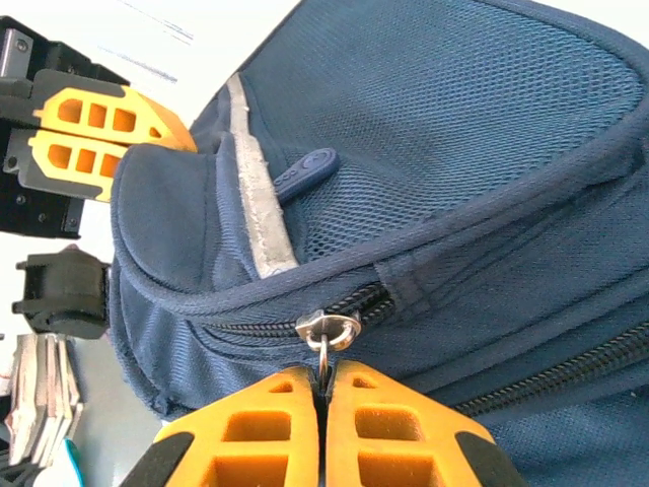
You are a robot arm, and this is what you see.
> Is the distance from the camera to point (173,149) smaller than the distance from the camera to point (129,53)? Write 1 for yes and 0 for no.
1
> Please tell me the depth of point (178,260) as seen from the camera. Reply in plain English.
That's 115 millimeters.
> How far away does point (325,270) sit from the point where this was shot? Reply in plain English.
The camera is 87 millimeters from point (325,270).
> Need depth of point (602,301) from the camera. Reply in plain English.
Roughly 95 millimeters from the viewpoint.
